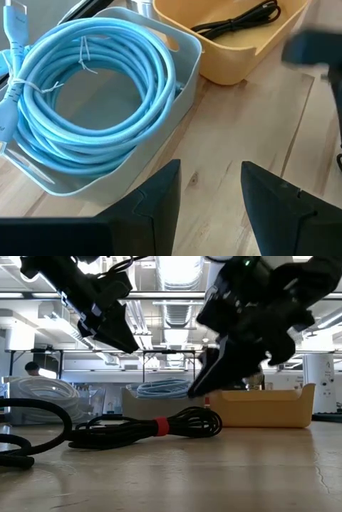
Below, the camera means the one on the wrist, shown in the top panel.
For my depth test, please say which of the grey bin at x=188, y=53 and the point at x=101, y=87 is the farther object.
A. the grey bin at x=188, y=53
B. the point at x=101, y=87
B. the point at x=101, y=87
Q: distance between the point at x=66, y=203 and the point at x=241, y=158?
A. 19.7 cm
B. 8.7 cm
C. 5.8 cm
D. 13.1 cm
A. 19.7 cm
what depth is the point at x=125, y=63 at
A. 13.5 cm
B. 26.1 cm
B. 26.1 cm
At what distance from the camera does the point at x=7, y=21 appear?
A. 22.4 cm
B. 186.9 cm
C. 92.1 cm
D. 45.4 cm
A. 22.4 cm
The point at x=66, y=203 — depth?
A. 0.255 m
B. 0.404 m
A. 0.255 m
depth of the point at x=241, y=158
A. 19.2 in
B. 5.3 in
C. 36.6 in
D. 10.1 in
D. 10.1 in
